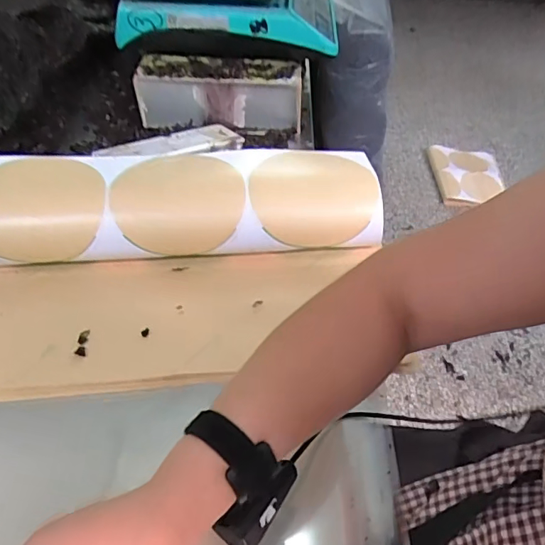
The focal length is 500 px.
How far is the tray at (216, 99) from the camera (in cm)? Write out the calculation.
Endpoints: (134, 90), (302, 99)
Real size ≈ 27.7 cm
Size in the image = √((302 − 134)² + (99 − 90)²) = 168 px
Depth = focal length × real size ÷ size in the image = 500 × 27.7 ÷ 168 = 82.4 cm
